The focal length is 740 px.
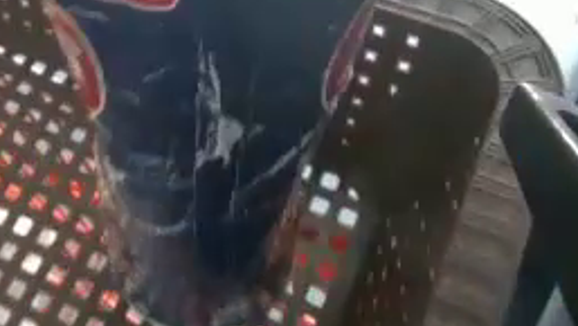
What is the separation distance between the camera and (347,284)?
28.1 centimetres

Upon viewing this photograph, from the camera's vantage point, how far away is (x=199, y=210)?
14.1 cm

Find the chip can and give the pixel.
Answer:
[212,70]

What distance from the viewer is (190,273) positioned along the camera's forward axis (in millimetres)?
172

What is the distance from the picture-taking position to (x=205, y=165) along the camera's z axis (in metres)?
0.126

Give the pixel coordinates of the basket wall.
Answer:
(453, 118)
